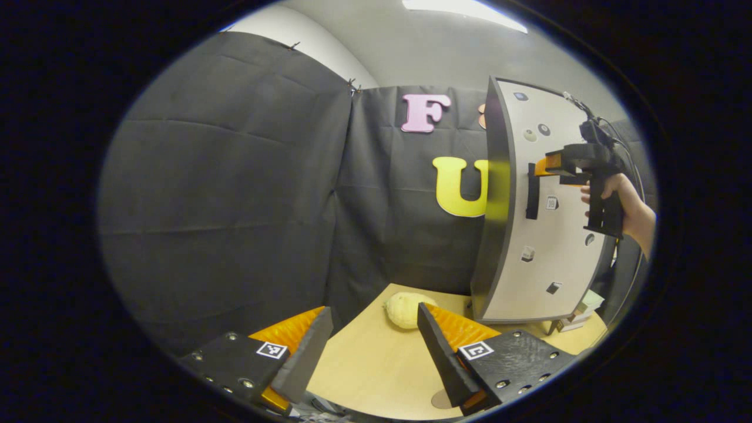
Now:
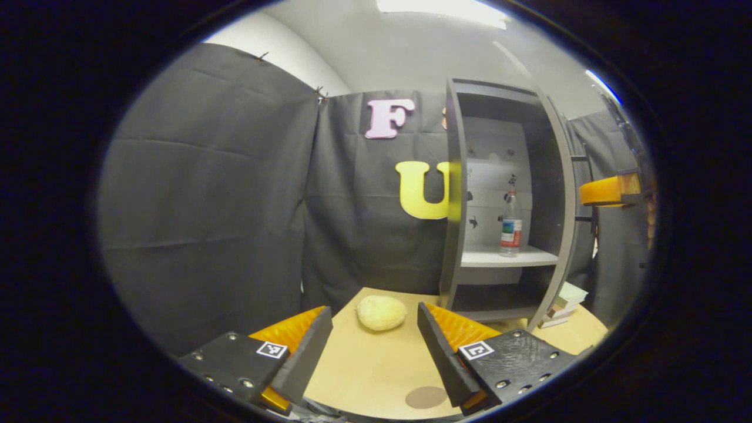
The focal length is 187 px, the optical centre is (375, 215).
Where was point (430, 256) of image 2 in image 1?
[463, 255]
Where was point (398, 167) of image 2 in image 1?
[435, 162]
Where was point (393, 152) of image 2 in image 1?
[430, 147]
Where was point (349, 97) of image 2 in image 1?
[383, 90]
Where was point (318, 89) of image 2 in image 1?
[351, 81]
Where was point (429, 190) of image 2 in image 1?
[465, 187]
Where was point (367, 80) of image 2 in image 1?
[398, 75]
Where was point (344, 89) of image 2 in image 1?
[373, 83]
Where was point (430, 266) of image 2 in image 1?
[462, 265]
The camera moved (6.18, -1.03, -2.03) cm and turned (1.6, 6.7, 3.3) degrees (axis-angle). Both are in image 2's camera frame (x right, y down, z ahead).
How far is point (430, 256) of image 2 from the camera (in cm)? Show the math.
Match in image 1: (463, 255)
Lens distortion: too large to triangulate
Depth by eye ≈ 86.2 cm
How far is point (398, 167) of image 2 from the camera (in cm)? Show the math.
Match in image 1: (435, 162)
Lens distortion: too large to triangulate
Depth by eye ≈ 92.7 cm
